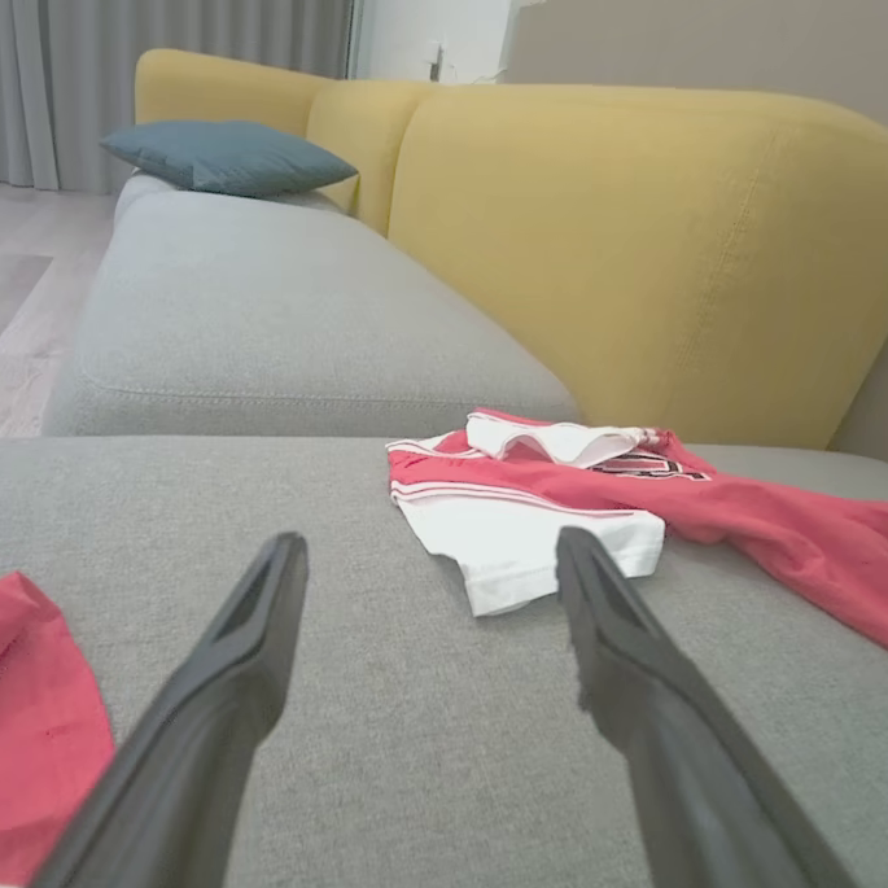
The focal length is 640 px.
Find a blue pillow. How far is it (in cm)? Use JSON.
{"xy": [233, 157], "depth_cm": 148.3}
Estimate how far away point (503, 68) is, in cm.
166.7
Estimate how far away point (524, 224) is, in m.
0.936
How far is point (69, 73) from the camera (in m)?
2.879
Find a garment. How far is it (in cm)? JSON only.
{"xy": [856, 552], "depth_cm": 34.4}
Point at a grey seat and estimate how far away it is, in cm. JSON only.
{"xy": [267, 328], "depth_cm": 65.6}
